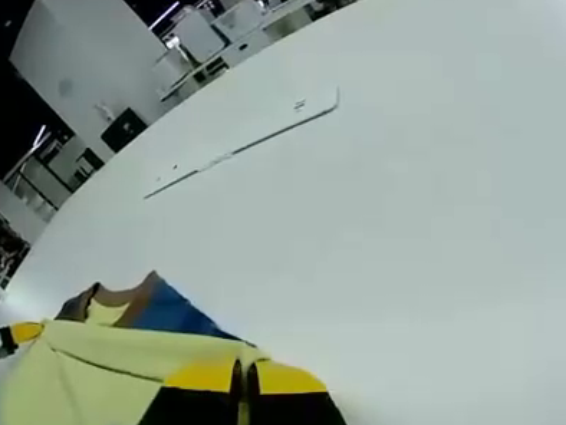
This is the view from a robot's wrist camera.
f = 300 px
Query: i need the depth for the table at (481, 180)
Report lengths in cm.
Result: Around 11.8 cm
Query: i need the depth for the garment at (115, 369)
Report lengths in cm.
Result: Around 15.6 cm
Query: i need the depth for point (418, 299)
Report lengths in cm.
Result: Around 10.3 cm
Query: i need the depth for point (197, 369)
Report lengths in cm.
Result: Around 8.9 cm
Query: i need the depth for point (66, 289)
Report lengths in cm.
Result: Around 34.9 cm
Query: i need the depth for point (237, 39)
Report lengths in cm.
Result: Around 191.4 cm
